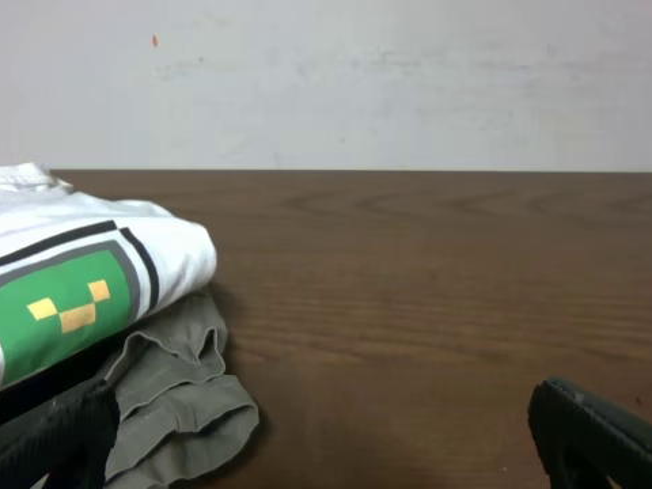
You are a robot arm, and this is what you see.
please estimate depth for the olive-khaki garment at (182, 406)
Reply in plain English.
Maybe 22.2 cm.
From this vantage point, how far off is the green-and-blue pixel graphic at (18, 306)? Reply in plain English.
The camera is 17.8 cm from the green-and-blue pixel graphic at (18, 306).
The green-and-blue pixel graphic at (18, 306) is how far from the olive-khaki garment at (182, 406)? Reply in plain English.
I'd say 8.9 cm.
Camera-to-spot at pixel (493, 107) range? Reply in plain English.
The depth is 56.2 cm.
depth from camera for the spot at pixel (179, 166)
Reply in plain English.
Around 61.2 cm.
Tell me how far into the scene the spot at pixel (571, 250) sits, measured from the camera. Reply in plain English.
Its depth is about 45.0 cm.
